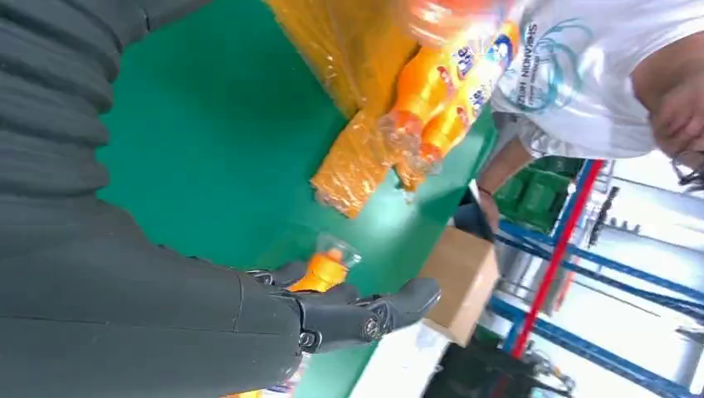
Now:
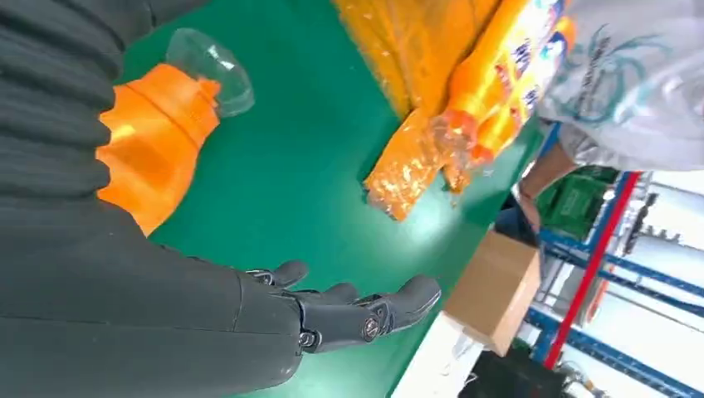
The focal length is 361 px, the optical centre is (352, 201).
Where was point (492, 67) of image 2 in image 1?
[435, 68]
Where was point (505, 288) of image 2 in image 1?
[462, 281]
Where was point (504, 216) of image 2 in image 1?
[462, 212]
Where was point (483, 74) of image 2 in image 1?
[426, 75]
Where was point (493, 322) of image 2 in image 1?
[450, 313]
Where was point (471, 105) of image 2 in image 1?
[415, 105]
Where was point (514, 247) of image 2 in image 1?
[470, 241]
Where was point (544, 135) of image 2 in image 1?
[500, 131]
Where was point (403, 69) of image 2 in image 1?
[346, 70]
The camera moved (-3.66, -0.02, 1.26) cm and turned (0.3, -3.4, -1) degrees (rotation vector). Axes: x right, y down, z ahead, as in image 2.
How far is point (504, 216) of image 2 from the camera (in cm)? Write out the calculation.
Same point in image 1: (462, 212)
Lens distortion: small
Corrected for the turn = (462, 212) rotated by (-0.3, 3.4, 1) degrees = (486, 216)
Parallax in x = 486 - 504 = -18 px
Pixels from centre = 486 - 352 = 134 px
Depth = (focal length * move right - pixels from centre * move ahead) / parallax = (361 * (-3.66) - 134 * 1.26) / (-18) = (-1321.26 - 168.84) / (-18) = -1490.1 / (-18) = 82.8 cm
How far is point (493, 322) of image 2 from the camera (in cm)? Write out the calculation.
Same point in image 1: (450, 313)
Lens distortion: small
Corrected for the turn = (450, 313) rotated by (-0.3, 3.4, 1) degrees = (472, 319)
Parallax in x = 472 - 493 = -21 px
Pixels from centre = 472 - 352 = 120 px
Depth = (focal length * move right - pixels from centre * move ahead) / parallax = (361 * (-3.66) - 120 * 1.26) / (-21) = (-1321.26 - 151.2) / (-21) = -1472.46 / (-21) = 70.1 cm
